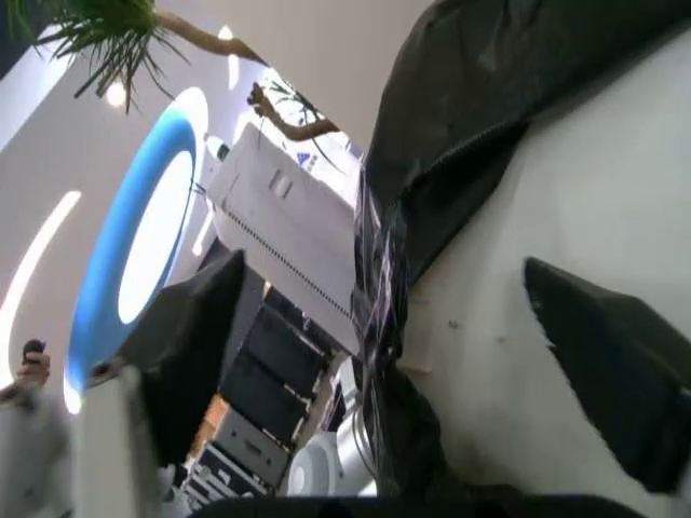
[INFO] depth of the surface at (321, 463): 383 mm
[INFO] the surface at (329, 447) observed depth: 389 mm
